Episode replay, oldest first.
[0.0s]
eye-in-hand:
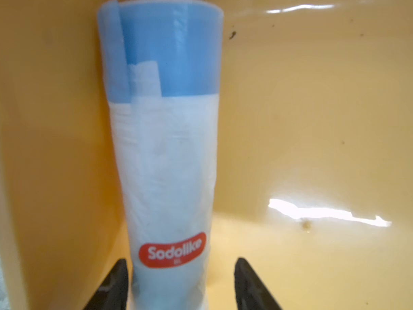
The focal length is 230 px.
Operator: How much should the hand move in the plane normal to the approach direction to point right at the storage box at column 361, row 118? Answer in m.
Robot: right: 0.085m; up: 0.048m
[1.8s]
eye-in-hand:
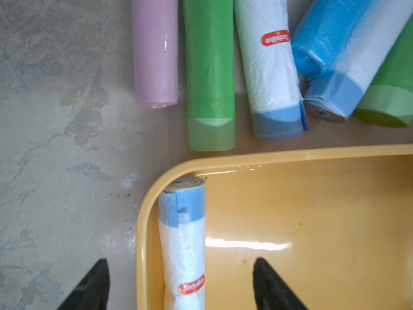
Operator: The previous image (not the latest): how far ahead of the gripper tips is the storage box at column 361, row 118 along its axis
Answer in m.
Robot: approx. 0.038m
